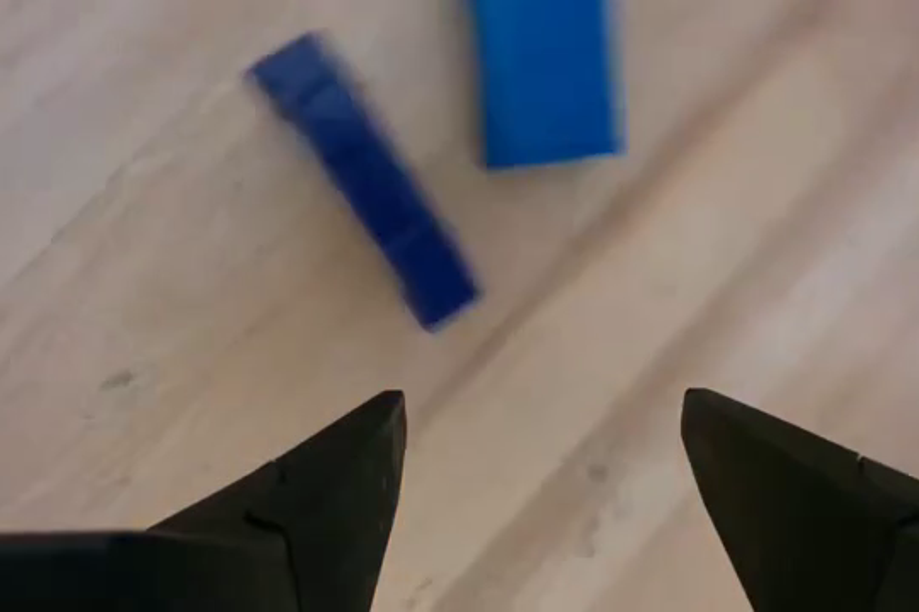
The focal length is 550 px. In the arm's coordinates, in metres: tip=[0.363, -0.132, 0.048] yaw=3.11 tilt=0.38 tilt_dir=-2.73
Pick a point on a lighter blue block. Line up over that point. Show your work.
Lighter blue block: at (547, 77)
Where the gripper would land: (461, 344)
Error right in the picture ≈ 0.017 m
Error up in the picture ≈ 0.071 m
Picture right, in the arm's axes = (cos(yaw), sin(yaw)) = (cos(3.11), sin(3.11)) = (-1.000, 0.032)
Picture up, in the arm's axes = (-sin(yaw), cos(yaw)) = (-0.032, -1.000)
Move = error right * picture right + error up * picture up = 0.017 * (-1.000, 0.032) + 0.071 * (-0.032, -1.000) = (-0.019, -0.070) m
New position = tip + move = (0.363, -0.132) + (-0.019, -0.070) = (0.344, -0.202) m
Distance to move = sqrt((-0.019)^2 + (-0.070)^2) = 0.073 m
Lined up before moving (within 0.02 m)? 0.073 >= 0.02, so no
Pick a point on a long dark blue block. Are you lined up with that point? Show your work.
Long dark blue block: at (363, 179)
Where the gripper would land: (461, 344)
Error right in the picture ≈ -0.030 m
Error up in the picture ≈ 0.045 m
Picture right, in the arm's axes = (cos(yaw), sin(yaw)) = (cos(3.11), sin(3.11)) = (-1.000, 0.032)
Picture up, in the arm's axes = (-sin(yaw), cos(yaw)) = (-0.032, -1.000)
Move = error right * picture right + error up * picture up = -0.030 * (-1.000, 0.032) + 0.045 * (-0.032, -1.000) = (0.029, -0.046) m
New position = tip + move = (0.363, -0.132) + (0.029, -0.046) = (0.392, -0.178) m
Distance to move = sqrt(0.029^2 + (-0.046)^2) = 0.054 m
Lined up (within 0.02 m)? 0.054 >= 0.02, so no
